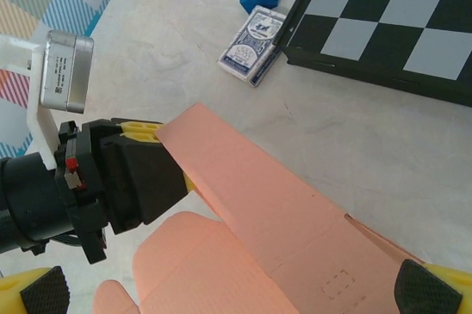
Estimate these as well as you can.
From the blue-and-white card pack, which vertical direction in the image leads to the paper box at (283,208)? Pick up or down.
(a) down
(b) up
Answer: (a) down
If the paper box at (283,208) stays put, does the blue-and-white card pack need a nudge closer to the camera or farther from the camera to meet it?
(a) farther
(b) closer
Answer: (b) closer
